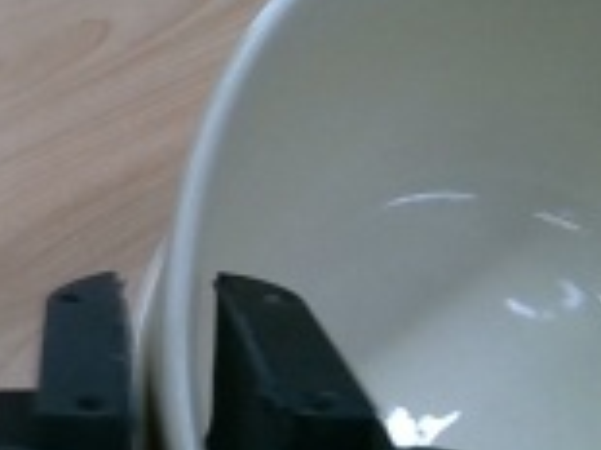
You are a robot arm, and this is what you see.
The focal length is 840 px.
Query: distance camera point (32, 172)
Reply in plain English.
Result: Estimated at 0.238 meters.
Query: Please determine how far apart point (5, 141) and point (478, 308) are. Reply in plain English.
Result: It comes to 0.141 meters.
Query: Which would the camera see as farther away: point (420, 153) or point (5, 141)? Reply in plain English.
Result: Point (5, 141).
